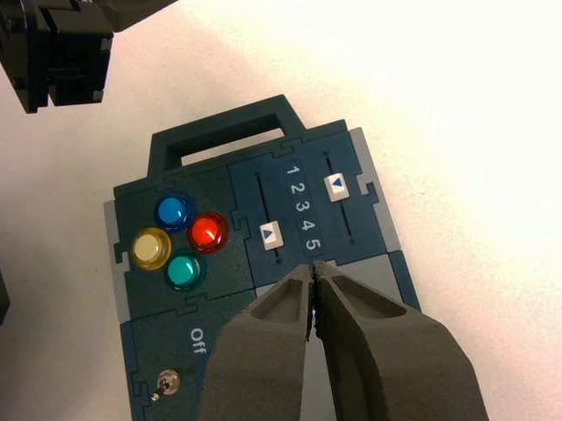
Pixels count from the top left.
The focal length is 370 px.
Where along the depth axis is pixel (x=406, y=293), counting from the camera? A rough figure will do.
approx. 26 cm
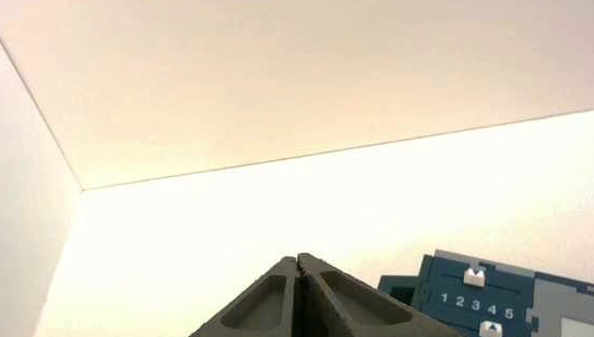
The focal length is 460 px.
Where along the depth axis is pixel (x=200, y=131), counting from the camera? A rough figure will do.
approx. 74 cm
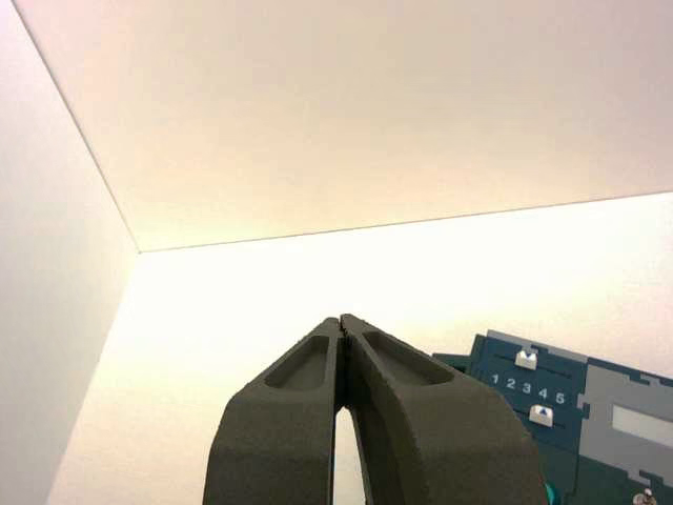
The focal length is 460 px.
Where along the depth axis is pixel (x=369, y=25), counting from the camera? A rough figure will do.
approx. 56 cm
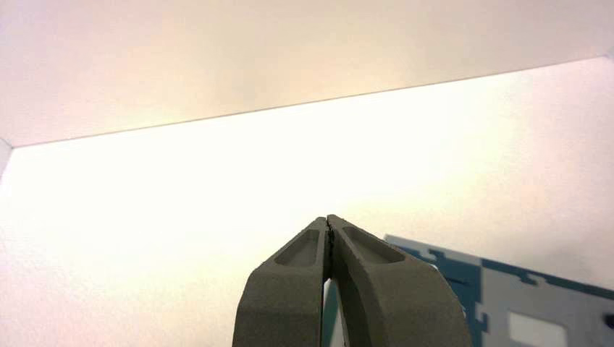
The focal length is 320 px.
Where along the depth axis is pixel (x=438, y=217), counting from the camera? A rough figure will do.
approx. 45 cm
